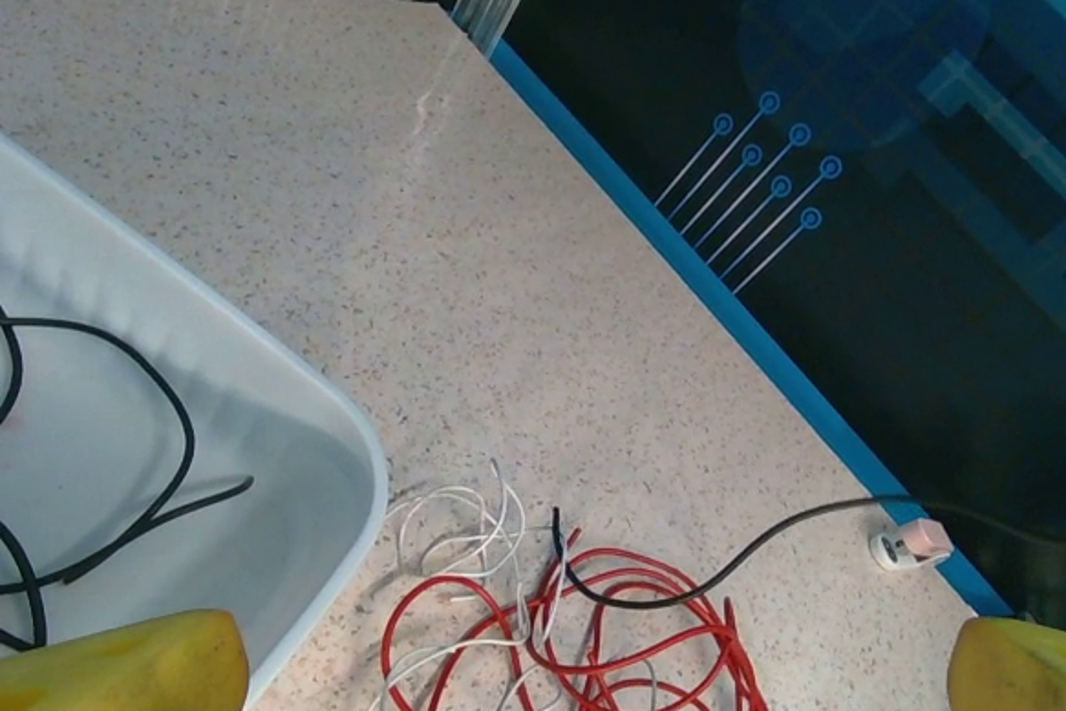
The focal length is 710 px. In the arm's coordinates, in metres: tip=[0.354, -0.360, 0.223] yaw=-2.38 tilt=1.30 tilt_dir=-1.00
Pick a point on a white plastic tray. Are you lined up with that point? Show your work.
White plastic tray: at (92, 439)
Going straight down, the gripper lands: below the picture
Offset right in the picture ≈ -0.099 m
Offset up in the picture ≈ 0.132 m
Picture right, in the arm's axes = (cos(yaw), sin(yaw)) = (cos(-2.38), sin(-2.38)) = (-0.724, -0.690)
Picture up, in the arm's axes = (-sin(yaw), cos(yaw)) = (0.690, -0.724)
Move = offset right · picture right + offset up · picture up = -0.099 · (-0.724, -0.690) + 0.132 · (0.690, -0.724) = (0.163, -0.027) m
Goal = tip + move = (0.354, -0.360) + (0.163, -0.027) = (0.517, -0.387) m
Distance to move = √(0.163² + (-0.027)²) = 0.165 m
Lined up (within 0.02 m)? 0.165 ≥ 0.02, so no
